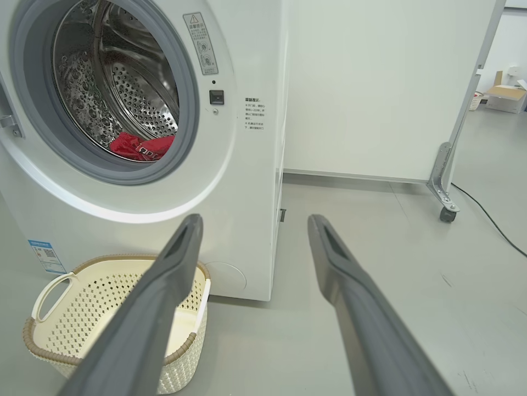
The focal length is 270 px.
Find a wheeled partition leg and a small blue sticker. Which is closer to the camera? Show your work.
Wheeled partition leg: pixel (448, 212), depth ≈ 85.7 cm
Small blue sticker: pixel (43, 249), depth ≈ 60.6 cm
Depths: 60.6 < 85.7
Answer: small blue sticker
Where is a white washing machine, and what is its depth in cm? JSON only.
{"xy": [131, 87], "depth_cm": 73.5}
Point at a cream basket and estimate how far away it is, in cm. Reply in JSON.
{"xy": [60, 334], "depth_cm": 46.0}
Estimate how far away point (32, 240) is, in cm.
59.2
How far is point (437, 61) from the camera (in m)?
0.77
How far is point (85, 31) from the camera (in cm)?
60.0
